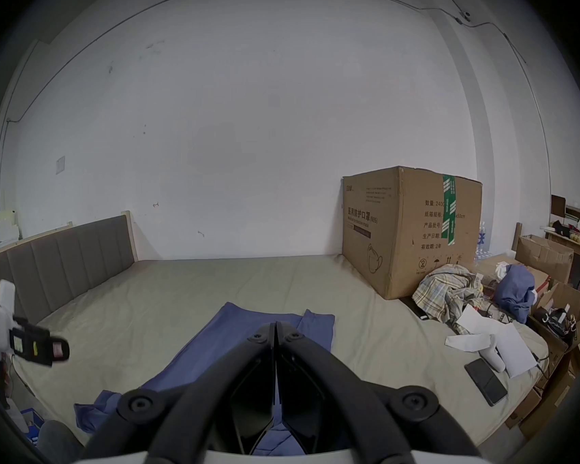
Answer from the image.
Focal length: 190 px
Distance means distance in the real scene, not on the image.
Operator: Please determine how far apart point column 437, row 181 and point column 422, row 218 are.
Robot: I'd say 0.159 m.
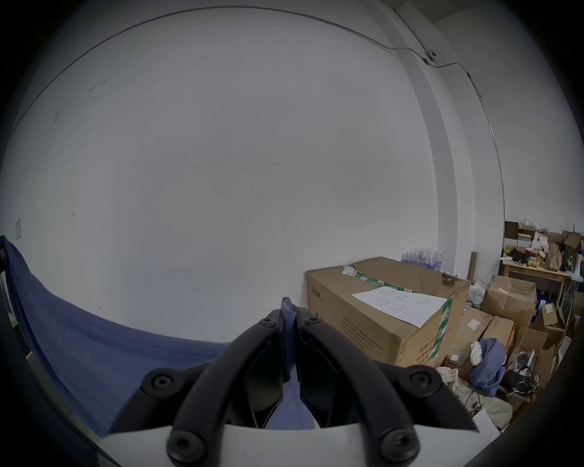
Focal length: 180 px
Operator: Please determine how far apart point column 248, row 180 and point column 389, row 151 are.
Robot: I'd say 0.956 m.
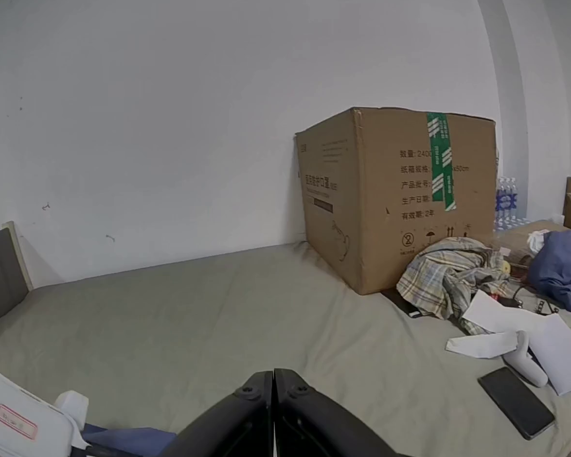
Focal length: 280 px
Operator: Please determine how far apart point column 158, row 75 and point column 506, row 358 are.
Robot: I'd say 1.494 m.
